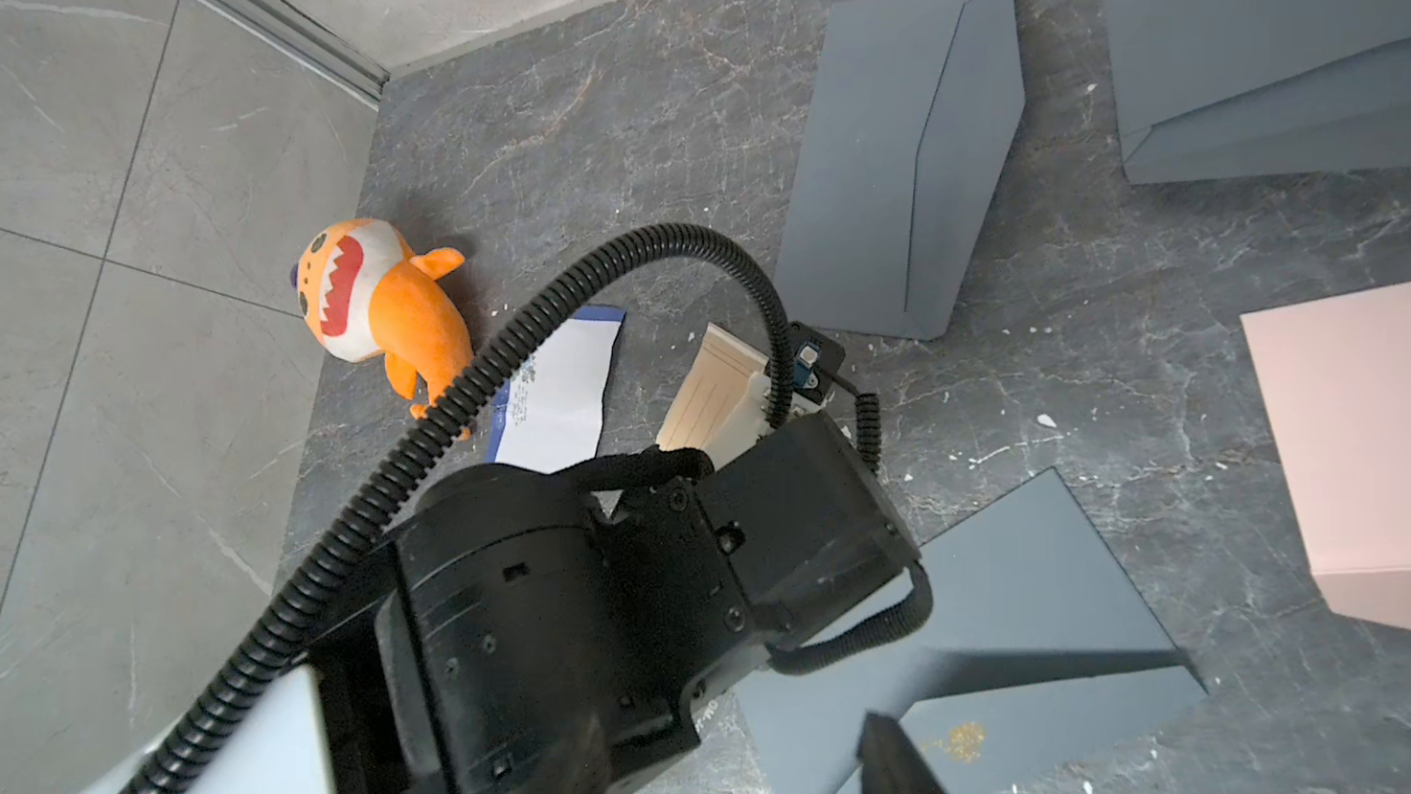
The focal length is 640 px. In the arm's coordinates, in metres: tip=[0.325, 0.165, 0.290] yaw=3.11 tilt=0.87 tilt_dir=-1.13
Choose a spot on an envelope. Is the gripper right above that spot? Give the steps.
Envelope: at (1038, 671)
Going straight down, the gripper lands at: (1000, 630)
Error right in the picture ≈ 0.017 m
Error up in the picture ≈ -0.016 m
Picture right, in the arm's axes = (cos(yaw), sin(yaw)) = (cos(3.11), sin(3.11)) = (-1.000, 0.032)
Picture up, in the arm's axes = (-sin(yaw), cos(yaw)) = (-0.032, -1.000)
Move = error right × picture right + error up × picture up = 0.017 × (-1.000, 0.032) + (-0.016) × (-0.032, -1.000) = (-0.016, 0.017) m
New position = tip + move = (0.325, 0.165) + (-0.016, 0.017) = (0.309, 0.182) m
Distance to move = √((-0.016)² + 0.017²) = 0.023 m
Lined up (within 0.02 m)? 0.023 ≥ 0.02, so no
